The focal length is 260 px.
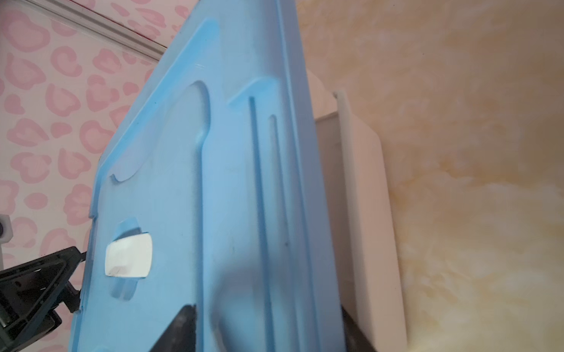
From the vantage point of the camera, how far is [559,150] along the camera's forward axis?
16.9 centimetres

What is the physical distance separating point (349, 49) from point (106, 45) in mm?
574

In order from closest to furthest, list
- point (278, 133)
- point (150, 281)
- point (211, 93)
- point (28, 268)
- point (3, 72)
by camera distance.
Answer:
point (278, 133) < point (211, 93) < point (150, 281) < point (28, 268) < point (3, 72)

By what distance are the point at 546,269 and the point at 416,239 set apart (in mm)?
70

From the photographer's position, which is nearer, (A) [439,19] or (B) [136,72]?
(A) [439,19]

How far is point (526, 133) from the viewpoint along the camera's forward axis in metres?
0.18

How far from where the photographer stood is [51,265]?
0.23m

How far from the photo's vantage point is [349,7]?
0.30 metres

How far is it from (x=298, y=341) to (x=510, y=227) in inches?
7.09

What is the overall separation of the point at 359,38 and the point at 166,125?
23.5 cm

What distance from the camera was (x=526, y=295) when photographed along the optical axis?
169mm

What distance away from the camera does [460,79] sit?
213 mm

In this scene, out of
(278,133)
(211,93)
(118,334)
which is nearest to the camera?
(278,133)

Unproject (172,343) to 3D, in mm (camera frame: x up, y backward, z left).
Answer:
(-45, -71, 31)

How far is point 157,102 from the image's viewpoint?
17.6 cm

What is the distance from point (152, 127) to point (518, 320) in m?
0.27

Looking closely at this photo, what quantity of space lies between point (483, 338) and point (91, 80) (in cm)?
73.8

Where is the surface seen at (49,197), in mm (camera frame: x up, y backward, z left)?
(-43, -508, 501)

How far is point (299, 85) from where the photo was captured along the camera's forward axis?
0.09 metres

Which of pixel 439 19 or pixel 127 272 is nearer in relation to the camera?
pixel 127 272

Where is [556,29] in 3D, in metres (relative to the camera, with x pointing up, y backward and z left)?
(0.088, -0.178, -0.173)

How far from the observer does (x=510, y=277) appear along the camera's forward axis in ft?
0.57

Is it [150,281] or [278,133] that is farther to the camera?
[150,281]
